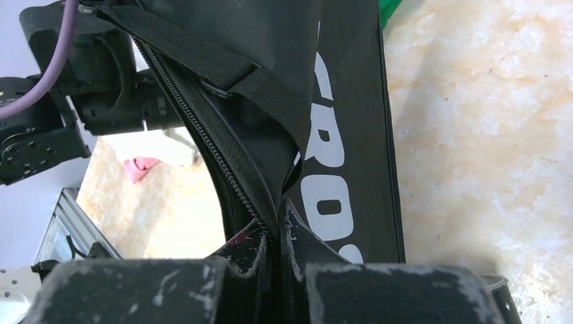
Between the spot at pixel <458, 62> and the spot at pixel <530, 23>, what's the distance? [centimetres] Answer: 6.6
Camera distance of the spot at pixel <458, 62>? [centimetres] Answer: 30.7
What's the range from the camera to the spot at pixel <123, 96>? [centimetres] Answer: 26.6
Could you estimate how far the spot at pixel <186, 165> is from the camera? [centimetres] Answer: 48.2
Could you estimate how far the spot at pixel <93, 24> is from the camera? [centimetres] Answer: 22.0
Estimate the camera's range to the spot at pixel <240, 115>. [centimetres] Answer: 11.3
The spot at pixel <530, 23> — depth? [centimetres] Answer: 28.0
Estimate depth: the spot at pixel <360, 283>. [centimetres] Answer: 3.2
